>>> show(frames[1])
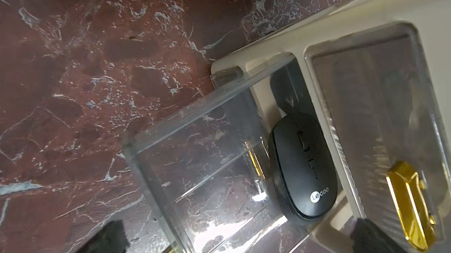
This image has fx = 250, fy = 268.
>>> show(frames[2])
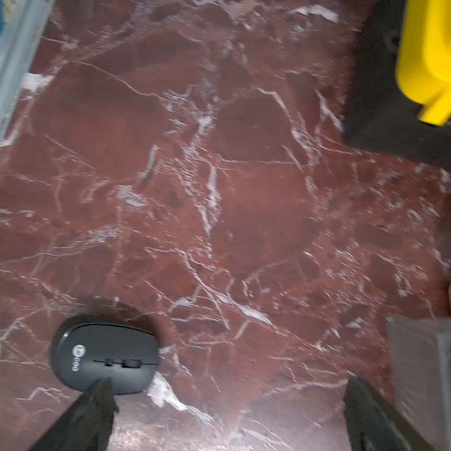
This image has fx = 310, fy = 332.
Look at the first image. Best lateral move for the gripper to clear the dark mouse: left.
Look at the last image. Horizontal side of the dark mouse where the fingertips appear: right
